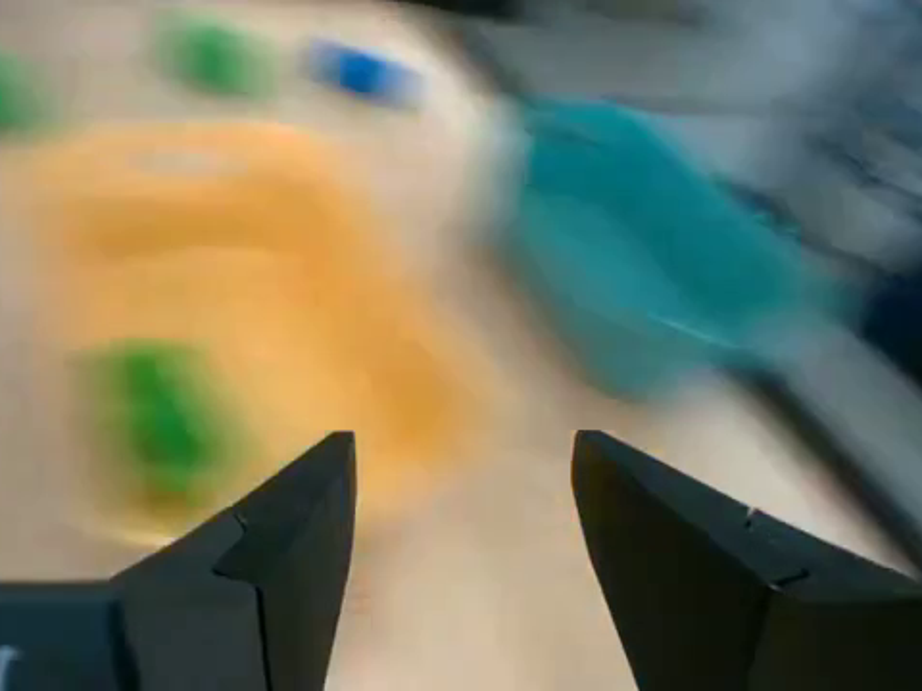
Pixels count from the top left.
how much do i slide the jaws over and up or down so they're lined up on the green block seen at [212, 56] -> 147 mm left and 96 mm up.
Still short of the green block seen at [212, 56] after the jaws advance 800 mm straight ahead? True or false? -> False.
